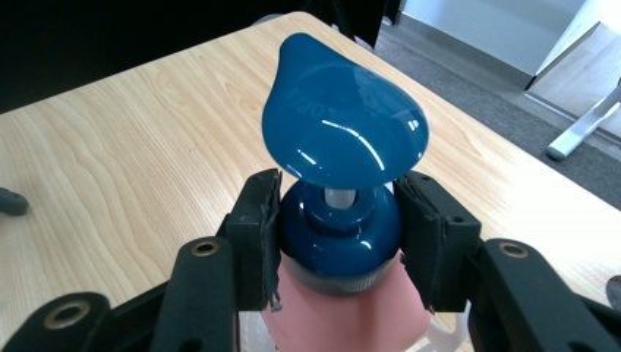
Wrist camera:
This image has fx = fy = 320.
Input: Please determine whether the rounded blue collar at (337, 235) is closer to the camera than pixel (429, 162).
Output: yes
